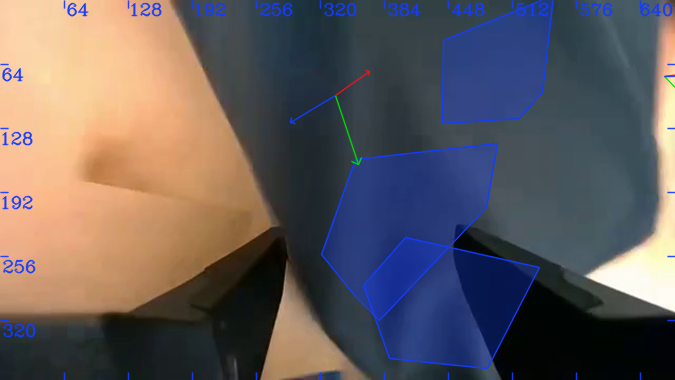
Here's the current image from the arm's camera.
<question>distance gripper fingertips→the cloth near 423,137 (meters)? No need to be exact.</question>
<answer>0.05</answer>
